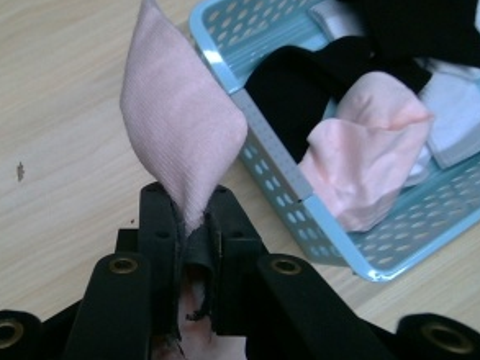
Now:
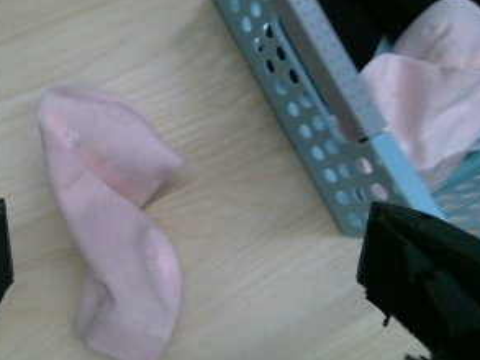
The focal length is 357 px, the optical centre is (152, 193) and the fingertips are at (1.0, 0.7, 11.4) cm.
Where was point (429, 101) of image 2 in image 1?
[363, 154]
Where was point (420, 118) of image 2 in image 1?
[359, 167]
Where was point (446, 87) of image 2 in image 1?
[373, 144]
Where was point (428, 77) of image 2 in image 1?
[360, 136]
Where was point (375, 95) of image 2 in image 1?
[322, 152]
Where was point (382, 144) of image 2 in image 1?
[311, 204]
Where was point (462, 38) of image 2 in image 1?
[382, 106]
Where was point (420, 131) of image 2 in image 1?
[360, 177]
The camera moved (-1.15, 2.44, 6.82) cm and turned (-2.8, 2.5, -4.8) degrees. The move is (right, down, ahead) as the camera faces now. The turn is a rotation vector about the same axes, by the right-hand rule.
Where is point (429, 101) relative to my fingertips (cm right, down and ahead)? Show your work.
Same point in image 1: (363, 154)
Lens distortion: small
Corrected for the turn = (363, 154) rotated by (2.8, -2.5, 4.8) degrees = (347, 154)
Parallax in x = 347 - 429 = -82 px
Pixels from centre = 347 - 152 = 195 px
Depth = (focal length · move right - pixels from centre · move ahead) / parallax = (357 · (-1.15) - 195 · 6.82) / (-82) = (-410.55 - 1329.9) / (-82) = -1740.45 / (-82) = 21.2 cm
Right of the camera ≈ 16.7 cm
Down from the camera ≈ -5.6 cm
Offset = (right, down, depth) - fingertips = (16.7, -5.6, 21.2) - (1.0, 0.7, 11.4) = (15.7, -6.3, 9.8) cm
Is that point where the fingertips would close? no
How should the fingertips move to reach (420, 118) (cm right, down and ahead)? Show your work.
Same point in image 1: (359, 167)
Lens distortion: small
Corrected for the turn = (359, 167) rotated by (2.8, -2.5, 4.8) degrees = (342, 167)
Parallax in x = 342 - 420 = -78 px
Pixels from centre = 342 - 152 = 190 px
Depth = (focal length · move right - pixels from centre · move ahead) / parallax = (357 · (-1.15) - 190 · 6.82) / (-78) = (-410.55 - 1295.8) / (-78) = -1706.35 / (-78) = 21.9 cm
Right of the camera ≈ 16.6 cm
Down from the camera ≈ -4.7 cm
Offset = (right, down, depth) - fingertips = (16.6, -4.7, 21.9) - (1.0, 0.7, 11.4) = (15.6, -5.4, 10.5) cm
Is that point where the fingertips would close? no
